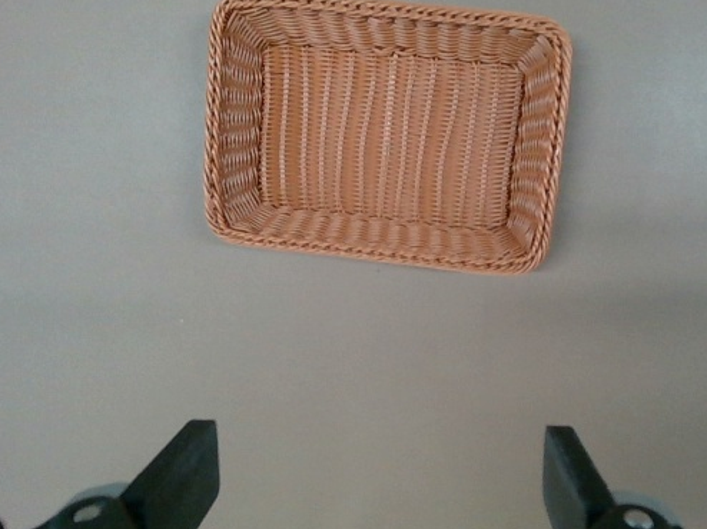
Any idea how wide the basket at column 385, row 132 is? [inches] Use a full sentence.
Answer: The span of the basket at column 385, row 132 from edge to edge is 9.6 in.
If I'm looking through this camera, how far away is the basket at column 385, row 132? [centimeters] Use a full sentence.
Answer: From where the picture was taken, the basket at column 385, row 132 is about 58.8 cm away.
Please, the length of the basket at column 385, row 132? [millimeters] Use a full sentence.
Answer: The estimate for the length of the basket at column 385, row 132 is 344 mm.
